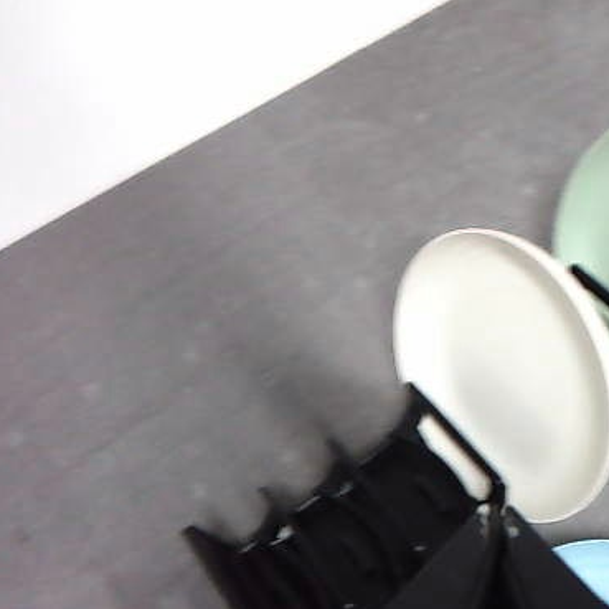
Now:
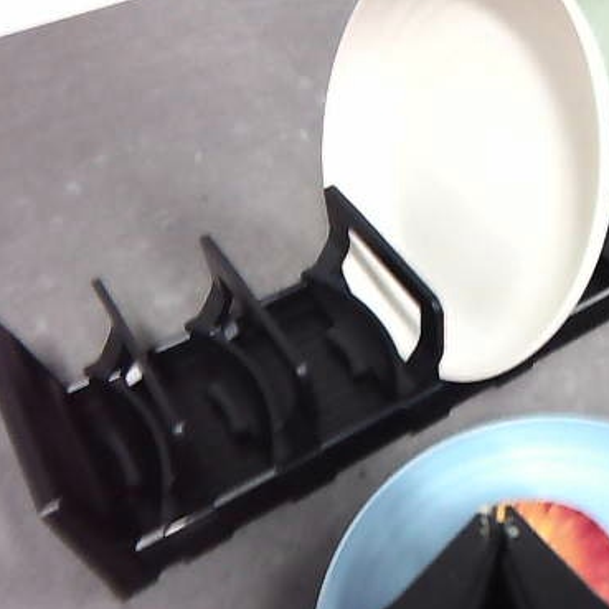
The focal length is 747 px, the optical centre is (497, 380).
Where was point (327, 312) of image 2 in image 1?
[412, 462]
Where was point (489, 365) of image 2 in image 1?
[539, 513]
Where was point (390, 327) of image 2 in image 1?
[459, 474]
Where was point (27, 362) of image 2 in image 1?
[222, 550]
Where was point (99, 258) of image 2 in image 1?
[226, 422]
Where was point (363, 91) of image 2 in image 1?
[421, 305]
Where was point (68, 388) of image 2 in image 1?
[241, 551]
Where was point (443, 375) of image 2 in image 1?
hidden
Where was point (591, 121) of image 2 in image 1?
[598, 374]
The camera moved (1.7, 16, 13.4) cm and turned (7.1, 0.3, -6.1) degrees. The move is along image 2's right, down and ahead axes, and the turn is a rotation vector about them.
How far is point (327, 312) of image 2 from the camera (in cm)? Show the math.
Same point in image 1: (412, 462)
Lens distortion: small
Without the rotation = (412, 462) rotated by (-7.1, -0.3, 6.1) degrees = (393, 547)
Shift in y = 547 - 312 = 235 px
Pixels from centre = 547 - 380 = 167 px
Depth = (focal length * move down - pixels from centre * move ahead) / shift = (747 * 16 - 167 * 13.4) / 235 = (11952 - 2237.8) / 235 = 9714.2 / 235 = 41.3 cm
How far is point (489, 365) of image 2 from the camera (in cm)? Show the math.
Same point in image 1: (539, 513)
Lens distortion: small
Without the rotation = (539, 513) rotated by (-7.1, -0.3, 6.1) degrees = (516, 615)
Shift in y = 615 - 365 = 250 px
Pixels from centre = 615 - 380 = 235 px
Depth = (focal length * move down - pixels from centre * move ahead) / shift = (747 * 16 - 235 * 13.4) / 250 = (11952 - 3149) / 250 = 8803 / 250 = 35.2 cm
